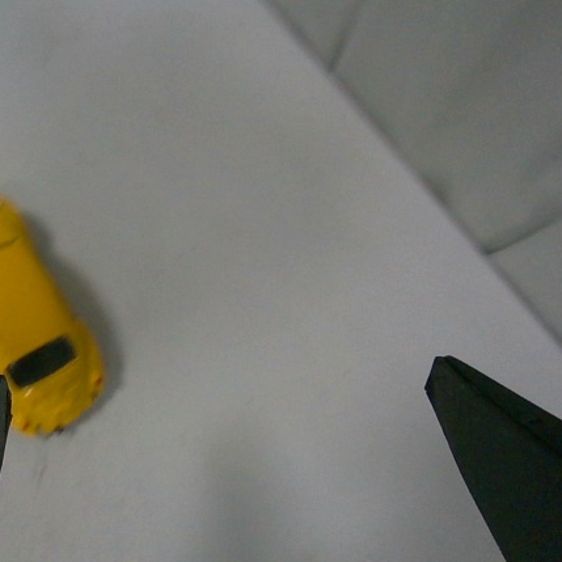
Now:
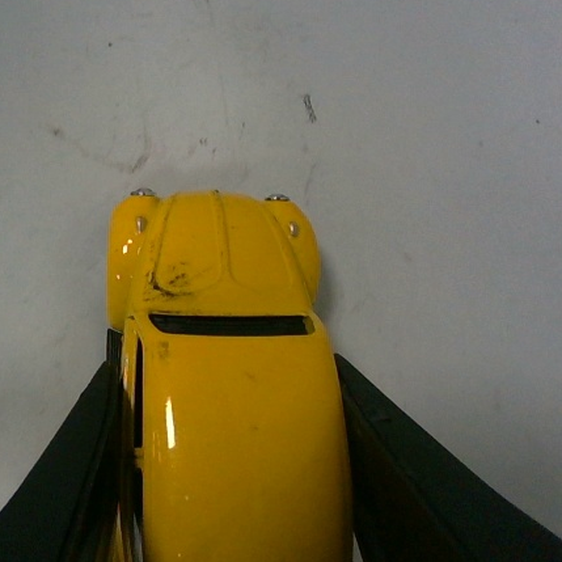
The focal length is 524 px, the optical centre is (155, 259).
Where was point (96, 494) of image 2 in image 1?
on the gripper
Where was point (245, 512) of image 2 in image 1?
out of view
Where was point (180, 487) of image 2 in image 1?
out of view
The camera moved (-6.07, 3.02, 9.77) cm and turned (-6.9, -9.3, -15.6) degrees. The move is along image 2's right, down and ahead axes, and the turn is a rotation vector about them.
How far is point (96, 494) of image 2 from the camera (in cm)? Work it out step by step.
Match in image 1: it moves with the camera, so can't triangulate
Depth by eye ~ 7.2 cm
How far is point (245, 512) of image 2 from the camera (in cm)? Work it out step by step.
Match in image 1: out of view, so can't triangulate
Depth by eye ~ 7.4 cm
